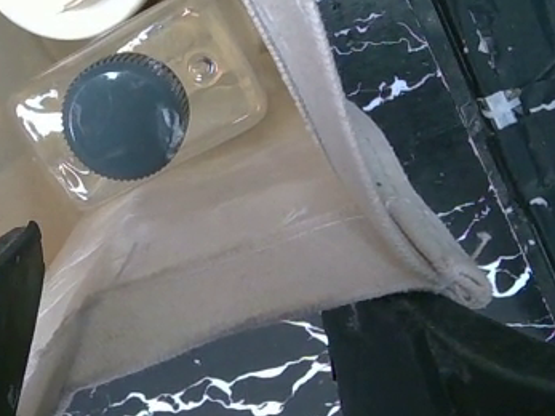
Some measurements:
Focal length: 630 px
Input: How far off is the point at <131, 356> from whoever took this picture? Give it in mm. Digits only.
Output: 124
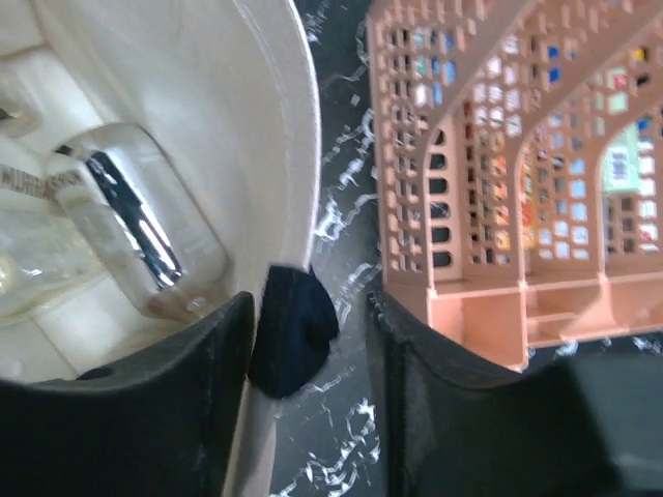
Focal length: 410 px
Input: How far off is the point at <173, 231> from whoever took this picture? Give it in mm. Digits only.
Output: 271
